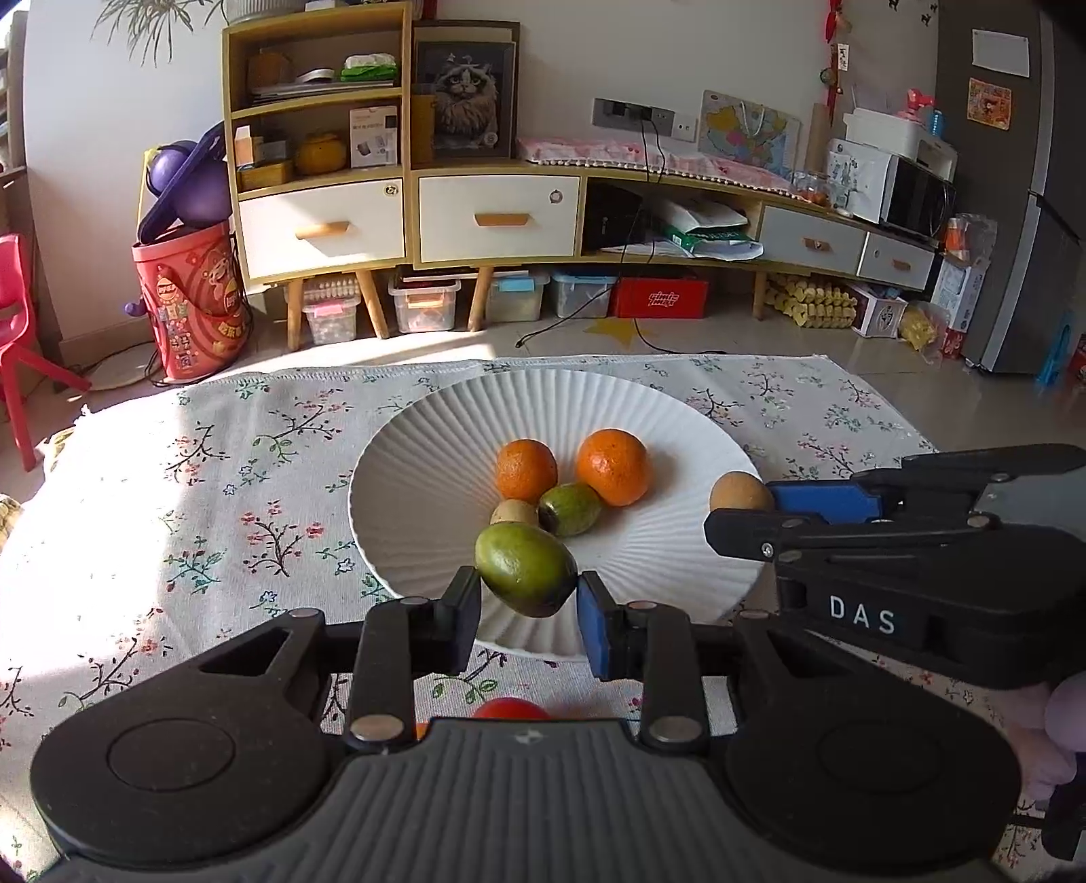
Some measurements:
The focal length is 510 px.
Q1. If a photographer sorted just the green mango and the oranges into near and far layers, would the green mango go in the foreground or the background?
A1. the foreground

Q2. Which would a tape measure from the camera show a smaller reading for, the green mango or the oranges?
A2. the green mango

